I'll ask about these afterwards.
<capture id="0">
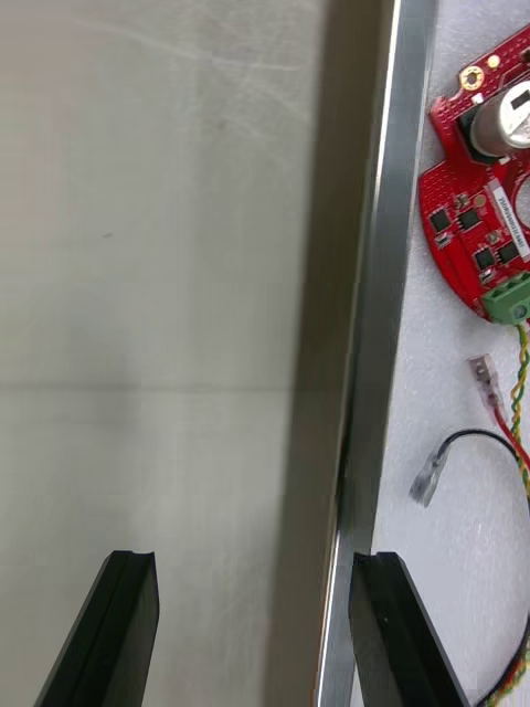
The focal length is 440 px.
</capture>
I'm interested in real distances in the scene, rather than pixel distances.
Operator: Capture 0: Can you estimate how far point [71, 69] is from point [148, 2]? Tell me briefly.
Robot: About 26 millimeters.
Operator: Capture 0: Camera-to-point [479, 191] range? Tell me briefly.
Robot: That's 138 millimeters.
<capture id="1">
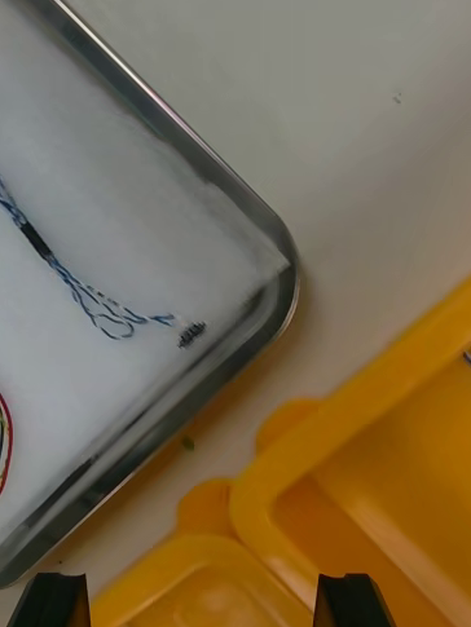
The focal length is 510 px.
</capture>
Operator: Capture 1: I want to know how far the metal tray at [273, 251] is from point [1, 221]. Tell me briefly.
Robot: Around 139 millimeters.
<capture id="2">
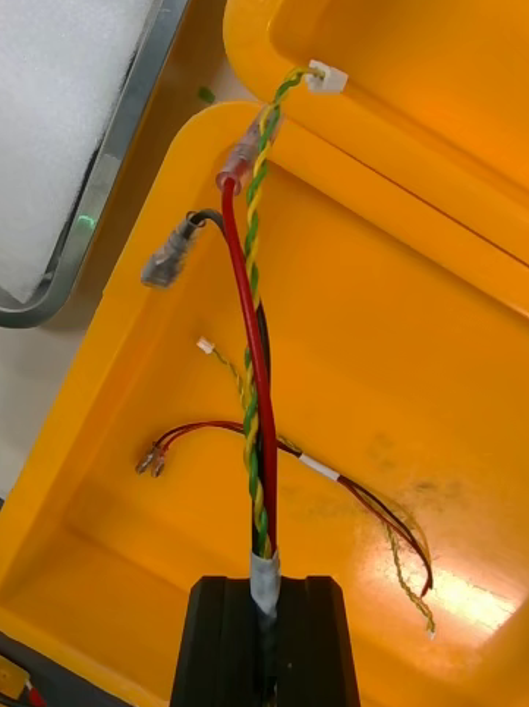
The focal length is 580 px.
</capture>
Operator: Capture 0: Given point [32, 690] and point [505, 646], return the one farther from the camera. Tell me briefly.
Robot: The farther one is point [505, 646].
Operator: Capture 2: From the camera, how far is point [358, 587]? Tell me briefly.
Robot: 348 millimeters or so.
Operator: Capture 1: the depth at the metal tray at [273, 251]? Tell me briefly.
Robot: The camera is 209 millimeters from the metal tray at [273, 251].
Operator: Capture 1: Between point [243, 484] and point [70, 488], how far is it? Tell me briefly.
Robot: I'd say 112 millimeters.
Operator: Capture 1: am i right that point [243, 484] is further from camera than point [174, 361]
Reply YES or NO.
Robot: NO.
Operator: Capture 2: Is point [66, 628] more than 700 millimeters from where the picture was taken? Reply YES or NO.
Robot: NO.
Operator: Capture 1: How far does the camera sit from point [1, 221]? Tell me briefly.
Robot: Roughly 249 millimeters.
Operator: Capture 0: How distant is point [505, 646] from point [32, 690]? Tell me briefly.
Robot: Roughly 185 millimeters.
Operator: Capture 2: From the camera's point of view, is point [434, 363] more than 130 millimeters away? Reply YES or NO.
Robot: YES.
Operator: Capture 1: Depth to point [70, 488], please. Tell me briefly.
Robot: Close to 257 millimeters.
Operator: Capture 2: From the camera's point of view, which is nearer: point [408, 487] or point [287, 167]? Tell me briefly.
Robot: Point [287, 167] is closest.
